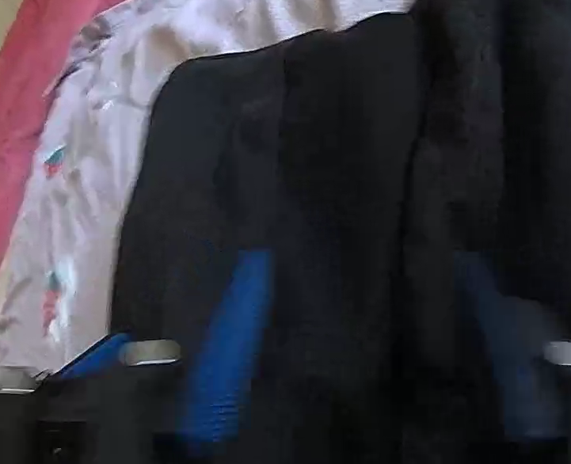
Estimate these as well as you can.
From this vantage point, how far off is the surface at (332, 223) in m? 0.137
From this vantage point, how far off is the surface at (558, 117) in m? 0.106
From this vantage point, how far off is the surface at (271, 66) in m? 0.177
